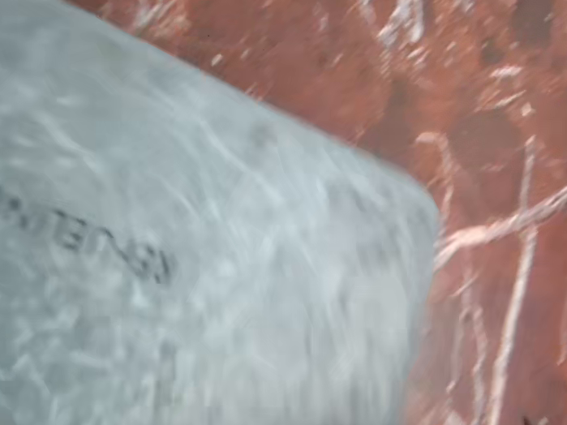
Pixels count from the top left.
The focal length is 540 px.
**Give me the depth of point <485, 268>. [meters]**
About 0.15 meters.

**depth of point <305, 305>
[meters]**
Roughly 0.10 meters from the viewpoint.

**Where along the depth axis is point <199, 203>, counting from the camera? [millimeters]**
Looks like 95 millimeters.

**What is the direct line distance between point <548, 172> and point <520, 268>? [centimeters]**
Close to 3 centimeters.

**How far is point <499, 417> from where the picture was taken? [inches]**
About 6 inches.

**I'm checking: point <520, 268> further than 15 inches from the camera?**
No.

